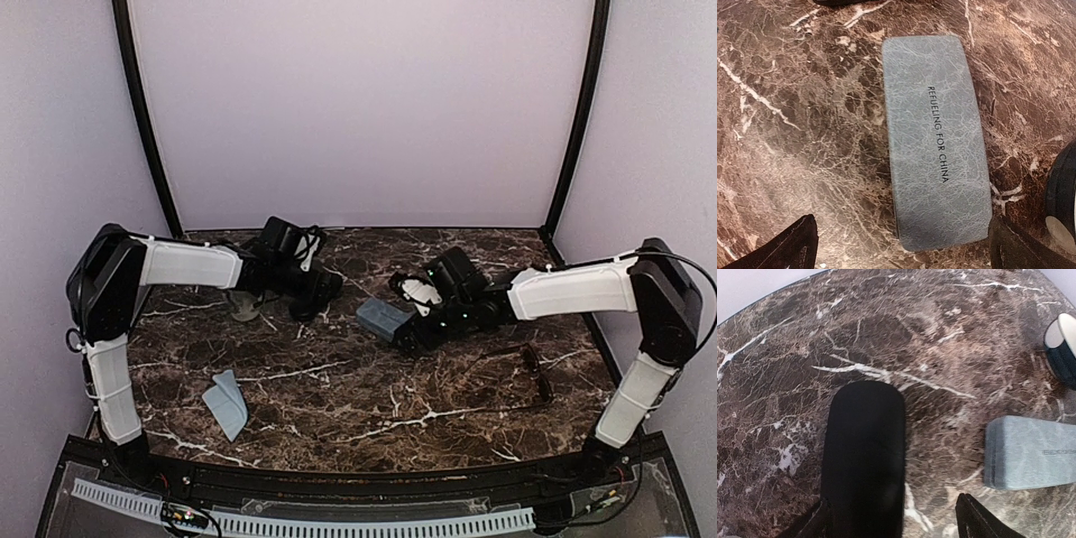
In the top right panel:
Q: Fingertips to the blue-grey case at (935, 140), what's the distance?
A. 62 mm
B. 34 mm
C. 114 mm
A: A. 62 mm
